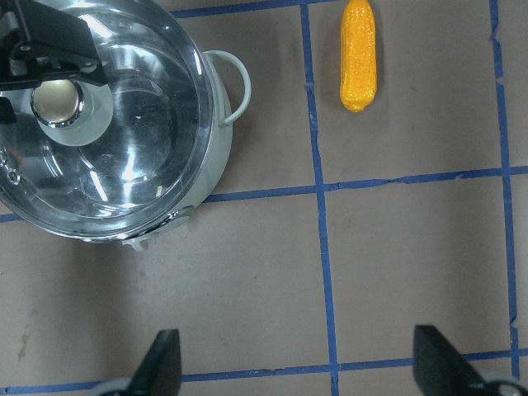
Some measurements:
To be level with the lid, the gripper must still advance 28 cm.
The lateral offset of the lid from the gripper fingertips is 20 cm left.
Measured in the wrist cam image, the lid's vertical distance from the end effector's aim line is 8 cm up.
